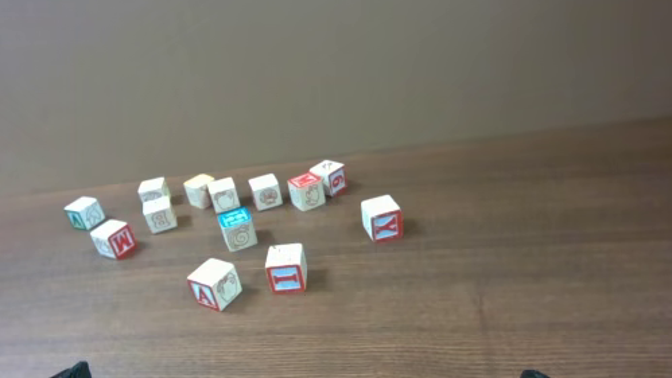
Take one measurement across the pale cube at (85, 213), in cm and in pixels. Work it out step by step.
Physical size ≈ 4.1 cm
Edges: (70, 221), (100, 206)
Apparent size = sqrt((100 - 70)^2 + (221 - 206)^2) = 34 px
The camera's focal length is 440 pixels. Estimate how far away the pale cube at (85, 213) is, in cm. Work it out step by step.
Depth = focal length * physical size / apparent size = 440 * 4.1 / 34 = 53.1 cm
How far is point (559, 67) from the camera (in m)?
0.509
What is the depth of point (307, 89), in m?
0.556
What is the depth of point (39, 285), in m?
0.452
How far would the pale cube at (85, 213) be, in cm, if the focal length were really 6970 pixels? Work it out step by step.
Depth = focal length * physical size / apparent size = 6970 * 4.1 / 34 = 840.5 cm
